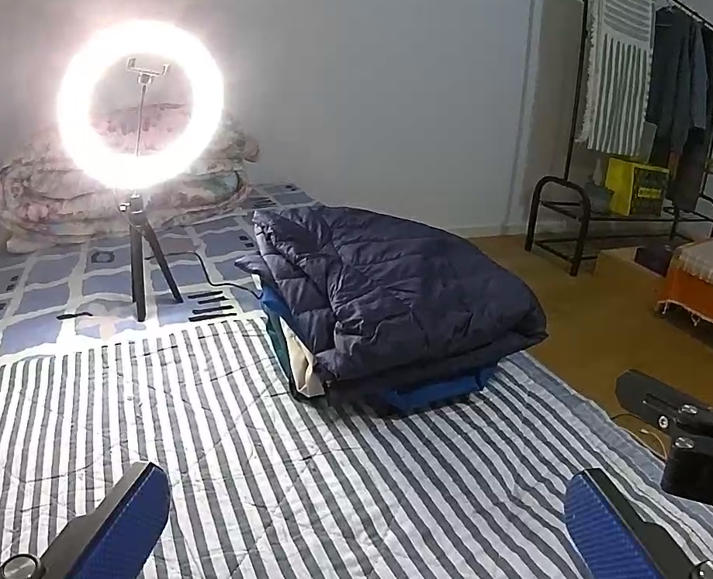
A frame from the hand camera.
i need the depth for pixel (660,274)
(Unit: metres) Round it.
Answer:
Roughly 1.62 meters.
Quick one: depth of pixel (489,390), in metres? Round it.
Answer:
I'd say 0.59 meters.
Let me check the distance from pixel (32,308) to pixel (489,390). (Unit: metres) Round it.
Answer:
I'd say 0.82 meters.
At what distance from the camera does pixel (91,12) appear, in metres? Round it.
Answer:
It's roughly 1.18 meters from the lens.
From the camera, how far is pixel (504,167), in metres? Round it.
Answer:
About 2.17 meters from the camera.
